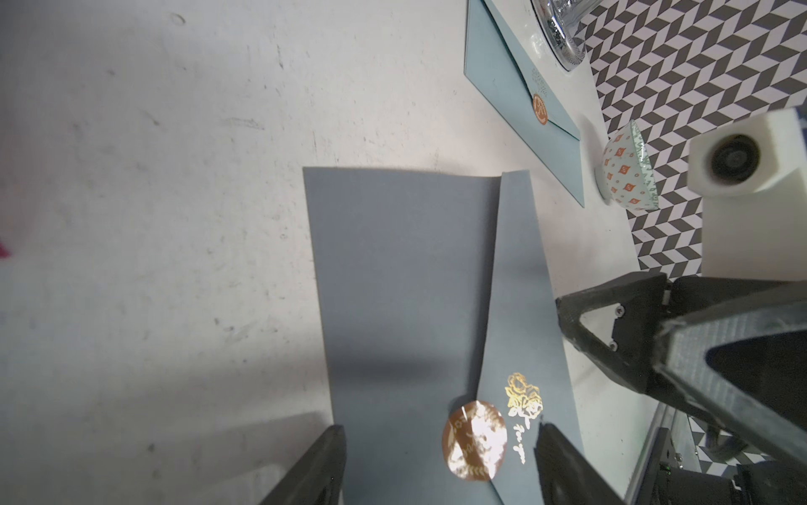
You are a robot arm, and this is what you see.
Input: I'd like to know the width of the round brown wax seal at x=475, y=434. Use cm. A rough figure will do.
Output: roughly 3 cm
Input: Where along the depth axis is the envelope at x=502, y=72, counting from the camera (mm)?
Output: roughly 254 mm
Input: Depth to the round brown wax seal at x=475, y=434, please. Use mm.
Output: roughly 127 mm
